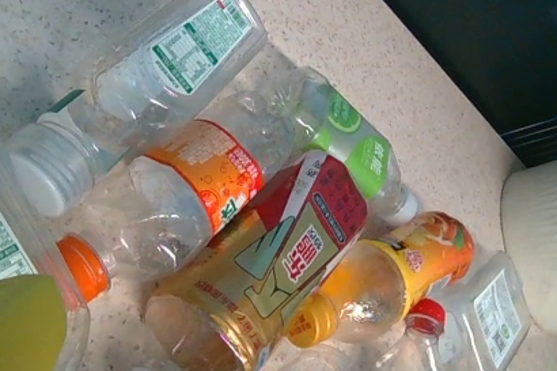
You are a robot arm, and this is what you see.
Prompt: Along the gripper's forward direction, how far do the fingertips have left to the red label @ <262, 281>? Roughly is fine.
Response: Approximately 13cm.

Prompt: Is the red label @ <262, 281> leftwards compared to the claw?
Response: yes

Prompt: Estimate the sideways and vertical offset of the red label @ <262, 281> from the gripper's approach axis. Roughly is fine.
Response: Left 3cm and down 12cm.

